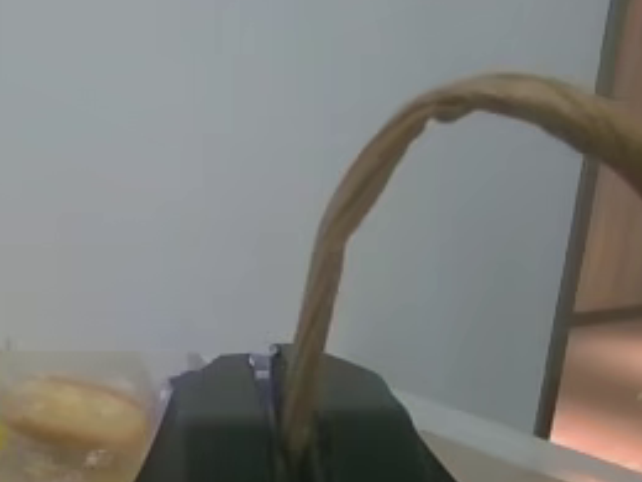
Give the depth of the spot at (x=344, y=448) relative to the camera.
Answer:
roughly 71mm
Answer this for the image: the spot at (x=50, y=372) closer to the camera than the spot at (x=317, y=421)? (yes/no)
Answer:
no
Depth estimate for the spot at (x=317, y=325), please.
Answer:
roughly 83mm
